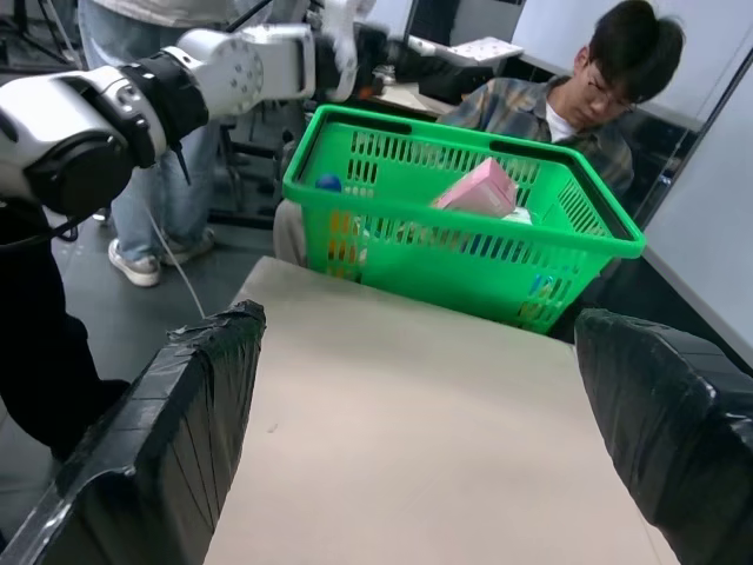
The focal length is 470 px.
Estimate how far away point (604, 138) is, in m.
1.066
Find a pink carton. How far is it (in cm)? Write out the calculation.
Position in the image: (477, 190)
Edges: (461, 178), (490, 216)
Size in pixels = √((490 - 461)² + (216 - 178)²) = 48 px
Actual size ≈ 6.0 cm
Distance from the camera = focal length · actual size / size in pixels = 470 · 6.0 / 48 = 58.8 cm
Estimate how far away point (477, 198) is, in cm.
54.2
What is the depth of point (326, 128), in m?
0.704
